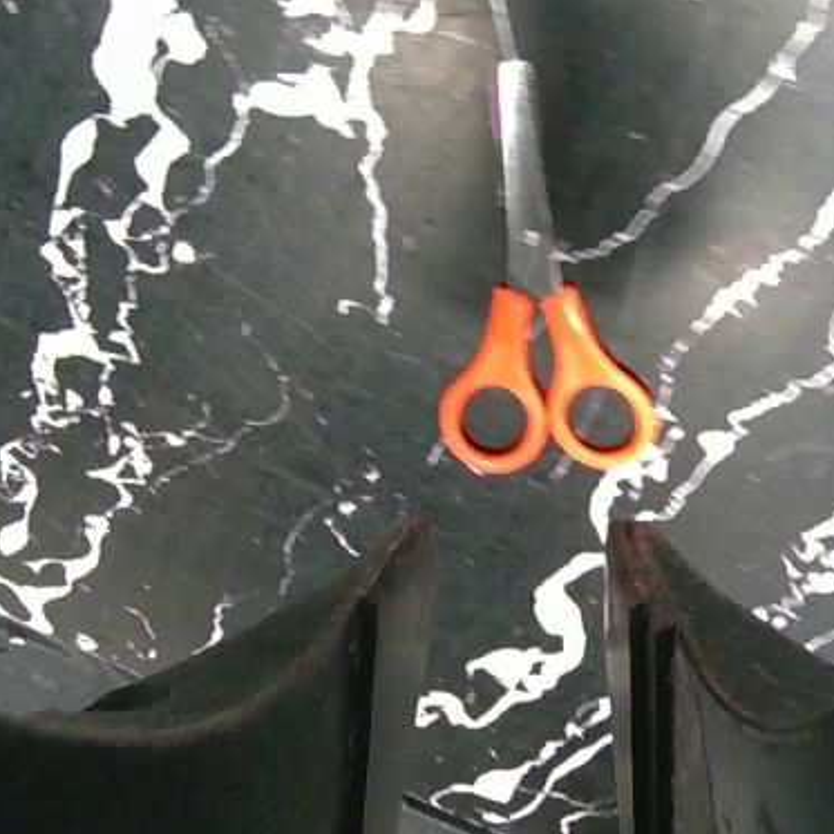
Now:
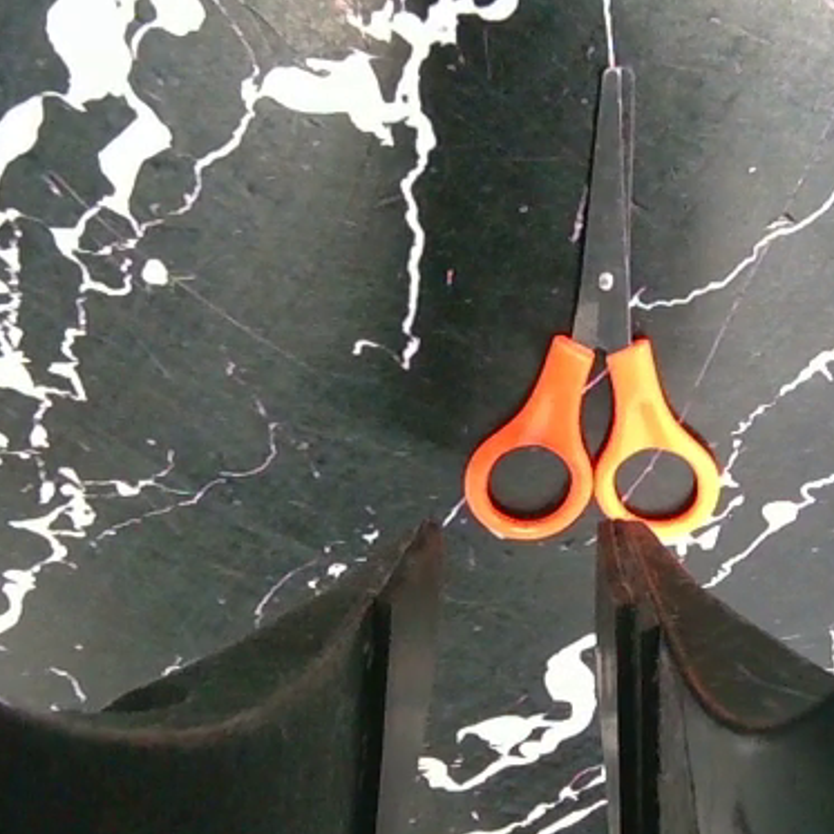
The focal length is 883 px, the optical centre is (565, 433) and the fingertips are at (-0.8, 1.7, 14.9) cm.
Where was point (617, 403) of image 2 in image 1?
[556, 345]
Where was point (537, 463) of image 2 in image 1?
[499, 404]
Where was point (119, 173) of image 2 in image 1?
[151, 174]
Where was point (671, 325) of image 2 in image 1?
[591, 272]
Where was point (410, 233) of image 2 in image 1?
[371, 208]
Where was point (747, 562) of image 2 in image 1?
[697, 493]
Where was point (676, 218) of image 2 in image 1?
[580, 181]
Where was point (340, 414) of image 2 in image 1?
[335, 366]
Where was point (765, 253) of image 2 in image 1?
[657, 205]
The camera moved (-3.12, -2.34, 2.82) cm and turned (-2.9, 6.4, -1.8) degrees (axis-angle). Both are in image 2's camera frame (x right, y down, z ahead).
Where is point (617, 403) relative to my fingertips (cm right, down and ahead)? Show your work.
Match in image 1: (556, 345)
Lens distortion: small
Without the rotation = (556, 345) rotated by (2.9, -6.4, 1.8) degrees = (460, 297)
Disparity in x = 460 − 617 = -157 px
Pixels from centre = 460 − 565 = -105 px
Depth = (focal length × move right − pixels from centre × move ahead) / disparity = (883 × (-3.12) − (-105) × 2.82) / (-157) = (-2754.96 − (-296.1)) / (-157) = -2458.86 / (-157) = 15.7 cm
Right of the camera = (x − centre x) × depth / focal length = (617 − 565) × 15.7 / 883 = 0.9 cm
Down from the camera = (y − centre y) × depth / focal length = (403 − 433) × 15.7 / 883 = -0.5 cm
Offset = (right, down, depth) − fingertips = (0.9, -0.5, 15.7) − (-0.8, 1.7, 14.9) = (1.7, -2.2, 0.8) cm
Would closing now pinch that exact spot? no
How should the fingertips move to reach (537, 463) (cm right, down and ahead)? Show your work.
Match in image 1: (499, 404)
Lens distortion: small
Without the rotation = (499, 404) rotated by (2.9, -6.4, 1.8) degrees = (400, 355)
Disparity in x = 400 − 537 = -137 px
Pixels from centre = 400 − 565 = -165 px
Depth = (focal length × move right − pixels from centre × move ahead) / disparity = (883 × (-3.12) − (-165) × 2.82) / (-137) = (-2754.96 − (-465.3)) / (-137) = -2289.66 / (-137) = 16.7 cm
Right of the camera = (x − centre x) × depth / focal length = (537 − 565) × 16.7 / 883 = -0.5 cm
Down from the camera = (y − centre y) × depth / focal length = (463 − 433) × 16.7 / 883 = 0.6 cm
Offset = (right, down, depth) − fingertips = (-0.5, 0.6, 16.7) − (-0.8, 1.7, 14.9) = (0.3, -1.1, 1.8) cm
Would closing now pinch that exact spot? no
